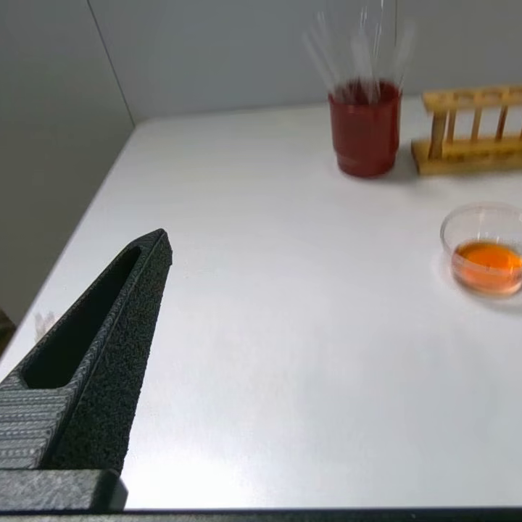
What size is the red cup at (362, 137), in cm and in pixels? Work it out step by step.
Physical span ≈ 10.3 cm
Opposite edges: (362, 177), (364, 86)
Span in pixels = √((364 - 362)² + (177 - 86)²) = 91 px
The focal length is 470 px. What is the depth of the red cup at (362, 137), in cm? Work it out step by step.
Distance = focal length · physical span / span in pixels = 470 · 10.3 / 91 = 53.2 cm
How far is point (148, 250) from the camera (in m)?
0.110
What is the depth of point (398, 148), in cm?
53.8
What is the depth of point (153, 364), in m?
0.372
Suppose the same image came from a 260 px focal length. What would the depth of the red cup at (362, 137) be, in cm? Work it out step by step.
Distance = focal length · physical span / span in pixels = 260 · 10.3 / 91 = 29.4 cm
